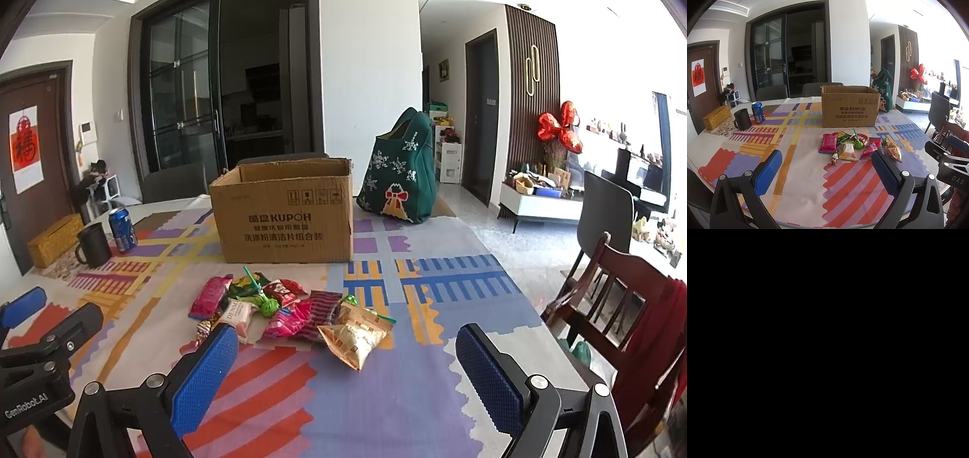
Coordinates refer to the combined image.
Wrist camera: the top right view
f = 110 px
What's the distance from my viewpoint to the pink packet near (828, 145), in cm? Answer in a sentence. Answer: The range from the camera to the pink packet near (828, 145) is 32.8 centimeters.
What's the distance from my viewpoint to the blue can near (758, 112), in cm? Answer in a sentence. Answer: The range from the camera to the blue can near (758, 112) is 47.7 centimeters.
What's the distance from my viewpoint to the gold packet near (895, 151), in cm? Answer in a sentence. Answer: The range from the camera to the gold packet near (895, 151) is 26.0 centimeters.
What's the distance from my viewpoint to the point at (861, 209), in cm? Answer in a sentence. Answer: The range from the camera to the point at (861, 209) is 16.0 centimeters.
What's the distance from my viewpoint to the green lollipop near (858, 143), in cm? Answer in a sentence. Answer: The range from the camera to the green lollipop near (858, 143) is 32.4 centimeters.
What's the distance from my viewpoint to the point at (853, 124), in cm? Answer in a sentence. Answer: The range from the camera to the point at (853, 124) is 44.0 centimeters.
